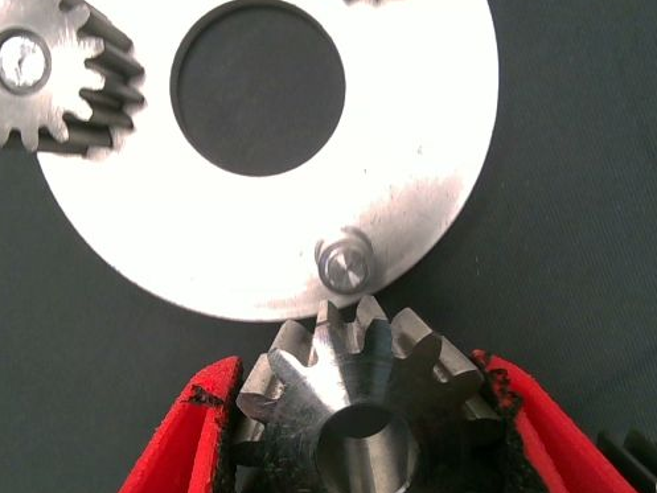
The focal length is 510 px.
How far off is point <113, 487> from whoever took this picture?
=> 17 cm
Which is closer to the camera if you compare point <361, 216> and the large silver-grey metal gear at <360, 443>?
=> The large silver-grey metal gear at <360, 443>
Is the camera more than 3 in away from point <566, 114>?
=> Yes
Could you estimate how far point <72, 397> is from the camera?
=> 17 cm
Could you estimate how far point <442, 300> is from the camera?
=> 16 cm
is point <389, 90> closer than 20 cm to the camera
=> Yes
